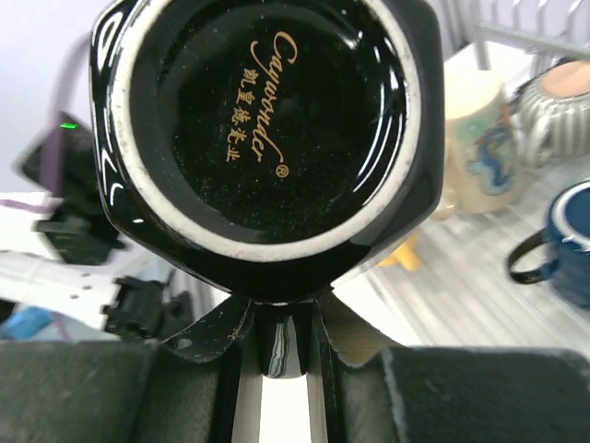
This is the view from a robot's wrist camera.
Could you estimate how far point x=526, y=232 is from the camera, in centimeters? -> 42.8
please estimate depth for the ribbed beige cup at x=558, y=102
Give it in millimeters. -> 374
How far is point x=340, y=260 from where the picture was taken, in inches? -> 3.4
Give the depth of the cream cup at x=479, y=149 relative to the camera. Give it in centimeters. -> 36.3
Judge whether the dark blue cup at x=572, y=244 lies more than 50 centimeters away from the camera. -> no
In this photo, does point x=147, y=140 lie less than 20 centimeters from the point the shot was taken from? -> yes
